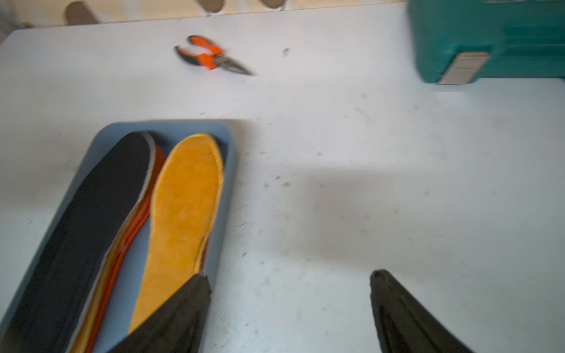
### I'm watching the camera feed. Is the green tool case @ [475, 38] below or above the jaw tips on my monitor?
In the picture, the green tool case @ [475, 38] is above the jaw tips.

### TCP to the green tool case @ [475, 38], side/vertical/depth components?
It needs 22.0 centimeters right, 11.6 centimeters up and 21.3 centimeters forward.

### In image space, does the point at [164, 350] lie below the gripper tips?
Yes.

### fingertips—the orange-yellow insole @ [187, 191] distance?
I'd put it at 16.3 centimeters.

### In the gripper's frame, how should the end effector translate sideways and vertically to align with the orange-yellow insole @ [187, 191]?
To center the orange-yellow insole @ [187, 191] on the tool axis, the gripper moves 10.9 centimeters left and 2.5 centimeters down.

